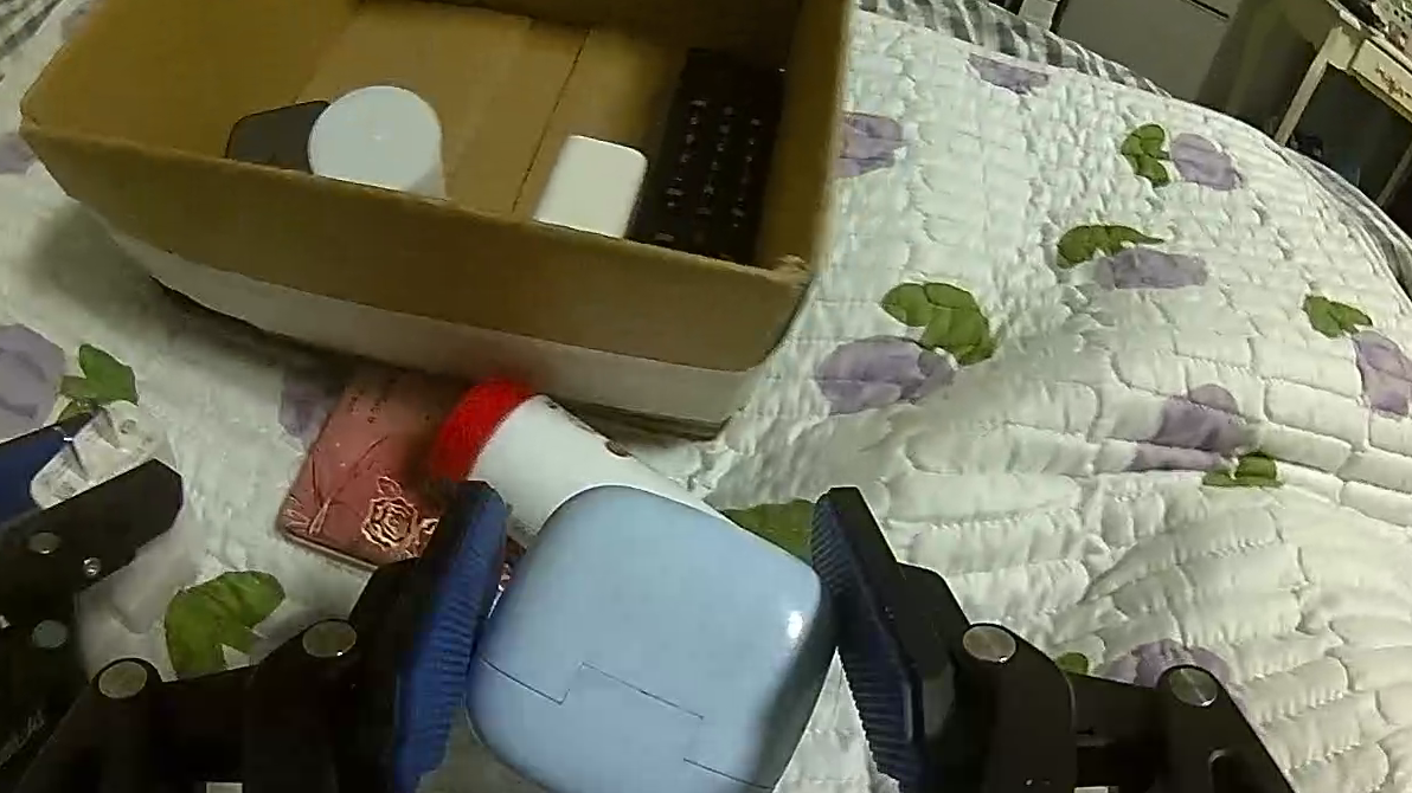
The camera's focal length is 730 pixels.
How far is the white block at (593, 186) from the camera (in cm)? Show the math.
Real size ≈ 2.7 cm
Opposite edges: (549, 174), (637, 199)
Size in the image = √((637 − 549)² + (199 − 174)²) = 91 px
Distance = focal length × real size / size in the image = 730 × 2.7 / 91 = 21.7 cm
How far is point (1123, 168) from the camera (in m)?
0.296
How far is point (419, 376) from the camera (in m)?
0.217
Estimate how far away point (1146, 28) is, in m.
1.294
